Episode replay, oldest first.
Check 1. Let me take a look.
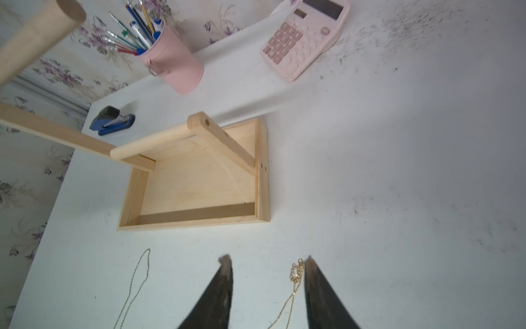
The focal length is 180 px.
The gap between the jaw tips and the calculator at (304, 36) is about 36.9 cm.
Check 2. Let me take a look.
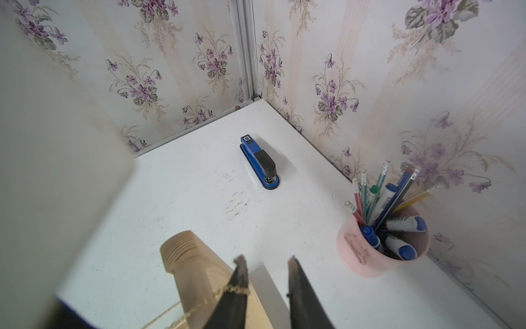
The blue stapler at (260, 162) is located 31.9 cm from the end effector's fingertips.
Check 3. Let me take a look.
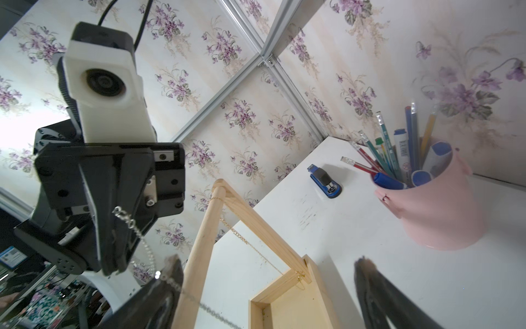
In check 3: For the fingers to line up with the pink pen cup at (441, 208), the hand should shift 20.3 cm right.
